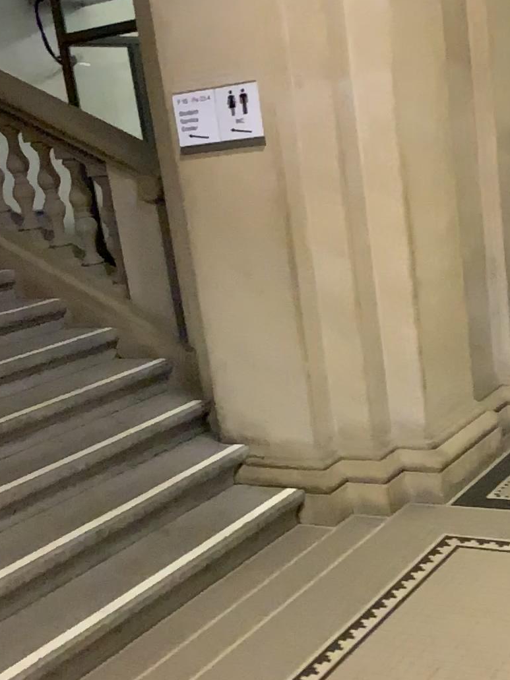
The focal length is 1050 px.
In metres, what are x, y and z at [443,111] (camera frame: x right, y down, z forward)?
(0.86, -1.05, 4.85)

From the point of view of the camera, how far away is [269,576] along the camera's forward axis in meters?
3.94

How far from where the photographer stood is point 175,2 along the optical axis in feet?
14.0

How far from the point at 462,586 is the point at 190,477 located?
134 centimetres

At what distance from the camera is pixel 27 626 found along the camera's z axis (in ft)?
11.2

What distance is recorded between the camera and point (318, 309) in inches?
174

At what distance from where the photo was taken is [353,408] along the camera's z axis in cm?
451

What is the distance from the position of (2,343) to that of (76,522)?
138cm

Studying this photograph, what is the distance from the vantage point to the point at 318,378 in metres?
4.45

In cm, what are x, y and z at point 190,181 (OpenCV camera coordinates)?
(-26, -66, 445)

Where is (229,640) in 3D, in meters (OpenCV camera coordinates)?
(-0.09, 1.01, 3.47)

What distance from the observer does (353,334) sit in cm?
451

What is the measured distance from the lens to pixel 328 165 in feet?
14.4

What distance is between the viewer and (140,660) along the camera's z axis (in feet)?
11.2
